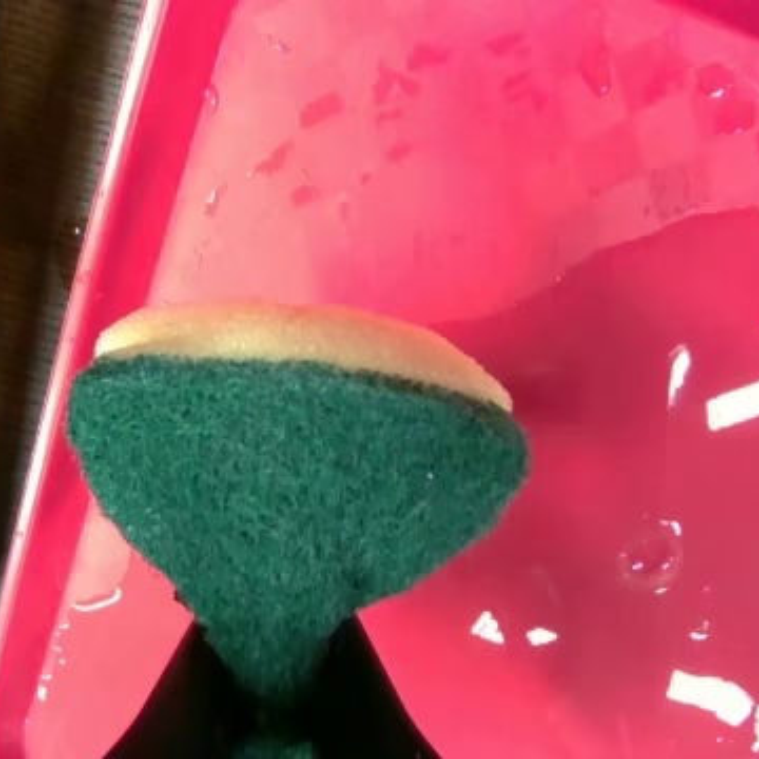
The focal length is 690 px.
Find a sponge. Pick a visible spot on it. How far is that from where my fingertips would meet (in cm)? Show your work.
Where the fingertips would meet: pixel (274, 623), depth ≈ 9.5 cm
Sponge: pixel (300, 443), depth ≈ 7.0 cm
Forward = object depth − fingertip depth = 7.0 − 9.5 = -2.5 cm
Right of the fingertips ≈ 0.3 cm
Down from the fingertips ≈ -2.7 cm
Distance = √(forward² + right² + down²) = √((-2.5)² + 0.3² + (-2.7)²) = 3.7 cm
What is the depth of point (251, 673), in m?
0.077
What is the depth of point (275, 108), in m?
0.141
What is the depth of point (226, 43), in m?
0.136
